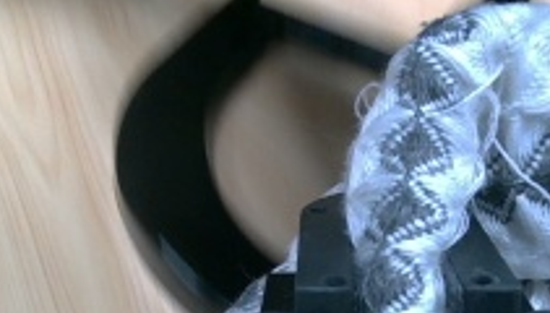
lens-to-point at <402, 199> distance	3.3 inches
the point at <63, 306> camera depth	8.1 inches
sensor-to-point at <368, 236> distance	3.3 inches
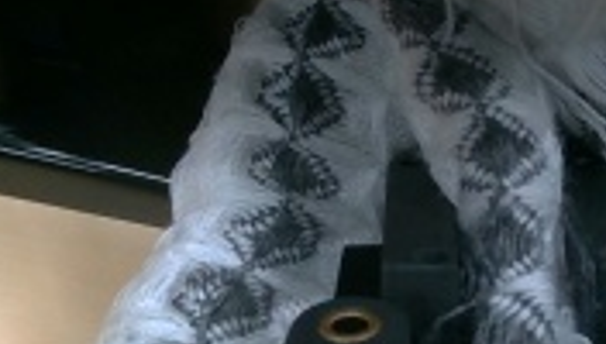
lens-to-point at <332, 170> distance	3.7 inches
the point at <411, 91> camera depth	3.5 inches
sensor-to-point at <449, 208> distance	3.3 inches
